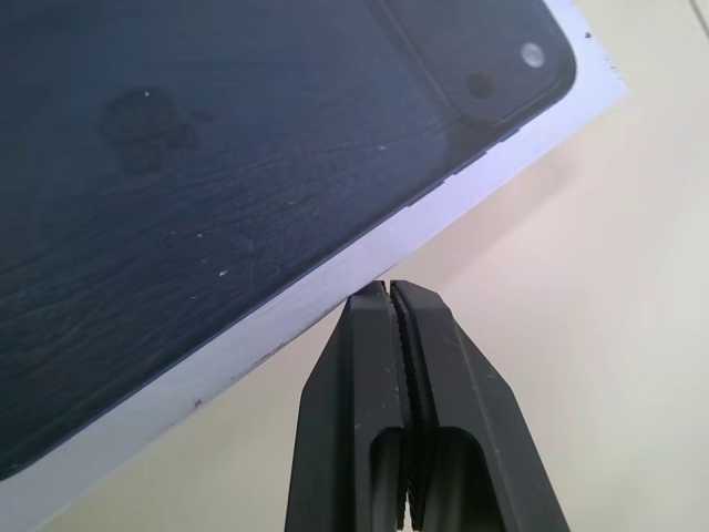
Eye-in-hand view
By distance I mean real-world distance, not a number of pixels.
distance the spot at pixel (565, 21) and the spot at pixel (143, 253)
It's about 12.7 centimetres.

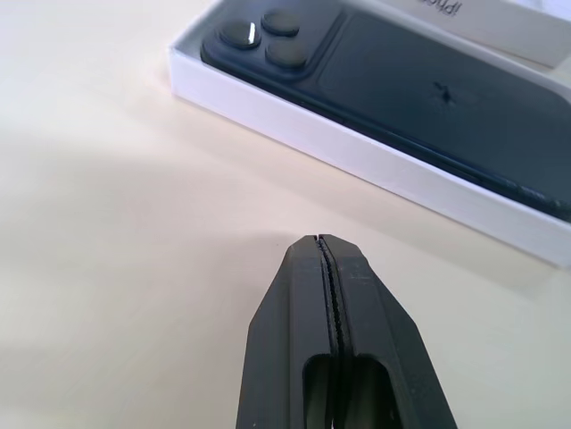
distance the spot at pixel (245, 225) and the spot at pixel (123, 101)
It's about 6.7 centimetres.

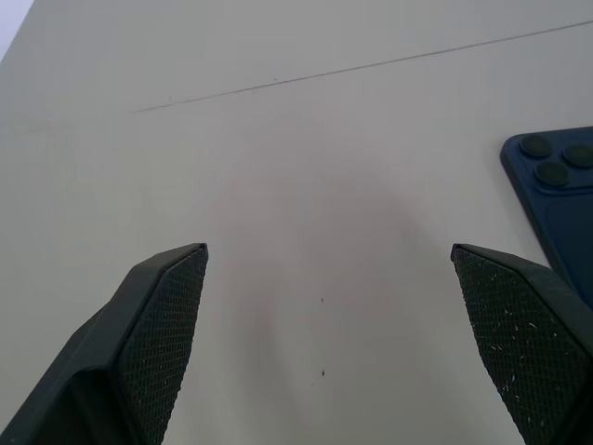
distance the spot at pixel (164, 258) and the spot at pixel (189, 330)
It's about 1.9 centimetres.

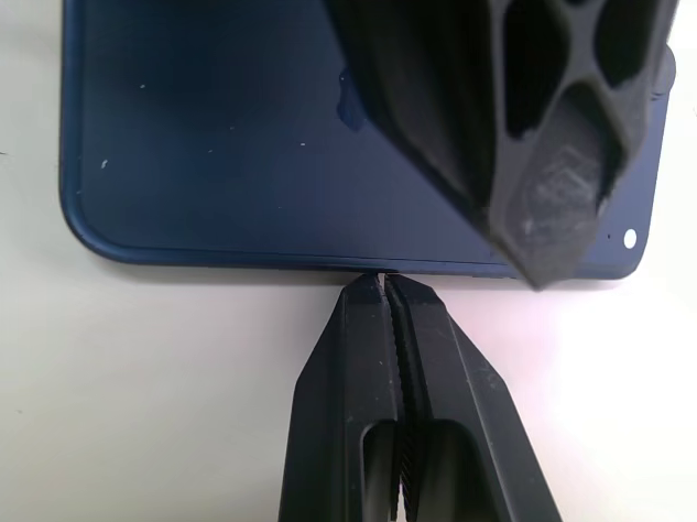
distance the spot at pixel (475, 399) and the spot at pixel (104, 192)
It's about 7.0 centimetres.

